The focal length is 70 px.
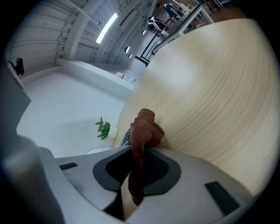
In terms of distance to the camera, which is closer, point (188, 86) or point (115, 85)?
point (188, 86)

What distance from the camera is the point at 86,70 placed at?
1015 millimetres

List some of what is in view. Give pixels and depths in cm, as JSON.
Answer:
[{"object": "cloth", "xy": [143, 127], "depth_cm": 9.9}]

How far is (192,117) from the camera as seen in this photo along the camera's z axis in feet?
0.287

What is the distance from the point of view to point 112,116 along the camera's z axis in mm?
903

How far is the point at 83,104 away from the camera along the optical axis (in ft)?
2.438

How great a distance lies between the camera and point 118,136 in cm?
48.7

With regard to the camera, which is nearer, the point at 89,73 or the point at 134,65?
the point at 89,73

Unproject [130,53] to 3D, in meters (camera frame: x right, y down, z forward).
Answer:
(-0.737, -4.578, 4.161)

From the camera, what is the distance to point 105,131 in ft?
1.771

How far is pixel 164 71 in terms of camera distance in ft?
0.803

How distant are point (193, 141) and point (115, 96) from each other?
146.7cm

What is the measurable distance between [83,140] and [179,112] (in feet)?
2.467

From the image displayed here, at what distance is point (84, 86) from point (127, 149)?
1.516 meters

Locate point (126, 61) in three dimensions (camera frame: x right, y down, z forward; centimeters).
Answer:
(-111.0, -410.5, 449.7)

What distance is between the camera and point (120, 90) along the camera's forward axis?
134.6 cm

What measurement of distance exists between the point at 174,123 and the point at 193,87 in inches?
3.15

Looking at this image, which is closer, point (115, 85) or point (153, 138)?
point (153, 138)
